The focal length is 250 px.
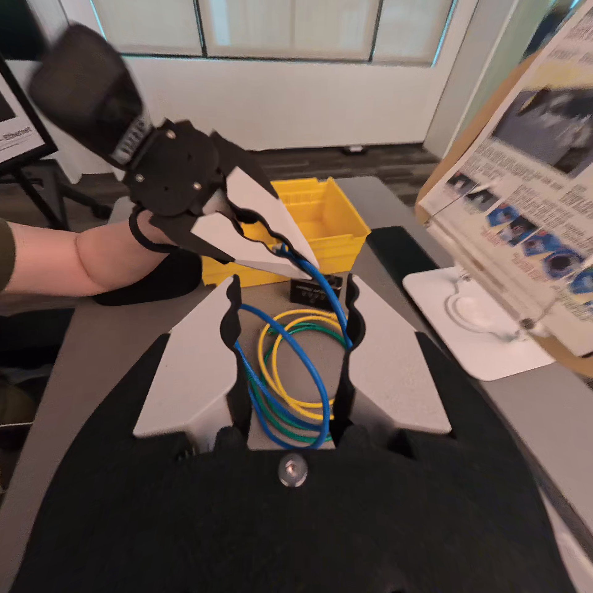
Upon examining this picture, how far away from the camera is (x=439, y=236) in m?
0.366

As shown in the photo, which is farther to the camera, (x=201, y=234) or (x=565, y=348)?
(x=565, y=348)

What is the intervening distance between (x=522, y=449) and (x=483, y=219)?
29.8 centimetres

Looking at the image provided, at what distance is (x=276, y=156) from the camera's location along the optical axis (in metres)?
2.684

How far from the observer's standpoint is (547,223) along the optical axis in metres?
0.273

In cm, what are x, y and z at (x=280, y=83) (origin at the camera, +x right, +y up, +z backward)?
(-15.1, 198.0, -231.6)

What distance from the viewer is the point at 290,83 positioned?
2.331 metres

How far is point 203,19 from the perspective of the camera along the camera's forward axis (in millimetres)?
1951

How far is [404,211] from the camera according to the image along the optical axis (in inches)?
26.51

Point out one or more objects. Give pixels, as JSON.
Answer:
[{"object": "switch", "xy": [316, 290]}]

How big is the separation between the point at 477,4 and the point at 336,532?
12.592 feet

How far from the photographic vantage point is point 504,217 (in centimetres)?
30.8

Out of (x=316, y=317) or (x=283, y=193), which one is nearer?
(x=316, y=317)

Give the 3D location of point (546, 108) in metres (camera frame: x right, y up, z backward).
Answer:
(0.281, 0.212, -0.280)

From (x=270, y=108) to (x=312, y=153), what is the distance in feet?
2.002

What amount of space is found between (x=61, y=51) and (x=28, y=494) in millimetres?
403

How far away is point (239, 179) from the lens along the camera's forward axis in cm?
19.5

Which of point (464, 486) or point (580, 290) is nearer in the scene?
point (464, 486)
